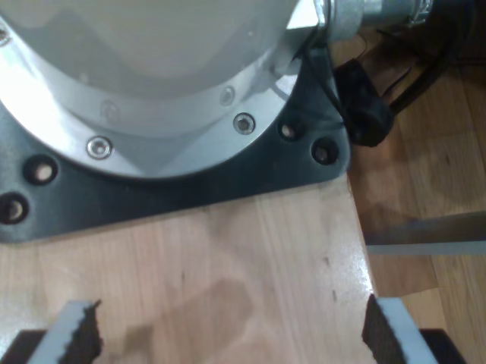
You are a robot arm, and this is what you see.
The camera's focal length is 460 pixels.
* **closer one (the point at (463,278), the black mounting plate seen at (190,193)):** the black mounting plate seen at (190,193)
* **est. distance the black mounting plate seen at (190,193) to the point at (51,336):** 72 millimetres
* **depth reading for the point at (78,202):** 173 millimetres
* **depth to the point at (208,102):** 108 millimetres
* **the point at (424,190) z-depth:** 1084 millimetres
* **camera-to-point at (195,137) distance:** 142 millimetres
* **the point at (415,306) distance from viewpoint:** 1028 millimetres
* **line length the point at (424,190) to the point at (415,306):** 264 millimetres
